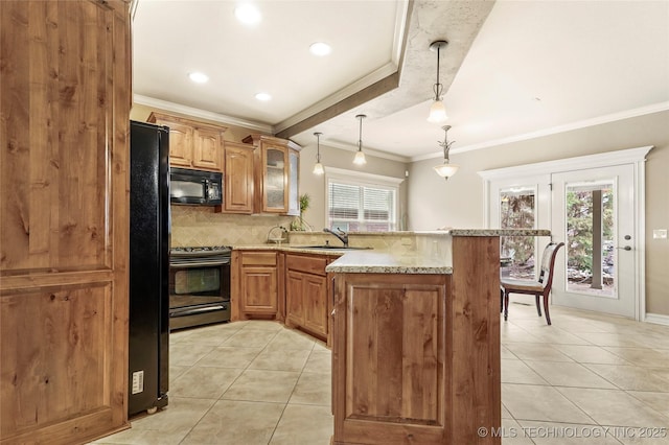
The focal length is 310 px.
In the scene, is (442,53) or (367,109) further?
(367,109)

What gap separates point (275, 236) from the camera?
15.8 ft

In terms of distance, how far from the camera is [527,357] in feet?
9.13

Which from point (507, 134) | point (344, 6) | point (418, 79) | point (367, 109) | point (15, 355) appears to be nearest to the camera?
point (15, 355)

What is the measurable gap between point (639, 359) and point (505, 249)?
108 inches

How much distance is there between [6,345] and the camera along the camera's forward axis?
1.42 m

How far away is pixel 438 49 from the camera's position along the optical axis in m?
2.34

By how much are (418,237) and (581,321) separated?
2878mm

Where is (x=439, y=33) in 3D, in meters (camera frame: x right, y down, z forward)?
(0.74, -1.33, 2.18)

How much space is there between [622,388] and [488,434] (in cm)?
153

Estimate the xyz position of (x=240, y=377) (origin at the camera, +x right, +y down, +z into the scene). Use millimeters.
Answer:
(-714, 1185, 2367)

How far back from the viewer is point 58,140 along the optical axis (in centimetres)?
155

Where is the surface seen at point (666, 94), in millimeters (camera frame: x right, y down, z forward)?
(3910, -1509, 3654)

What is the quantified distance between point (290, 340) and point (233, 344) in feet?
1.82

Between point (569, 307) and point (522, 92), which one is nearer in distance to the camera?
point (522, 92)

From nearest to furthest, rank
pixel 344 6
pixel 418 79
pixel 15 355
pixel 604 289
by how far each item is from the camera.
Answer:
pixel 15 355, pixel 344 6, pixel 418 79, pixel 604 289

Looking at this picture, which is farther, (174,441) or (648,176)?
(648,176)

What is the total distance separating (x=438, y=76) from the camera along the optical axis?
2.66 meters

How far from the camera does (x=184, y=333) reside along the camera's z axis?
339 cm

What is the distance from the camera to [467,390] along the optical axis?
4.90 ft

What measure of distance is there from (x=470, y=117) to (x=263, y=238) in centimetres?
352

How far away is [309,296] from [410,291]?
1878 millimetres

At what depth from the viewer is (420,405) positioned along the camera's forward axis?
152 centimetres
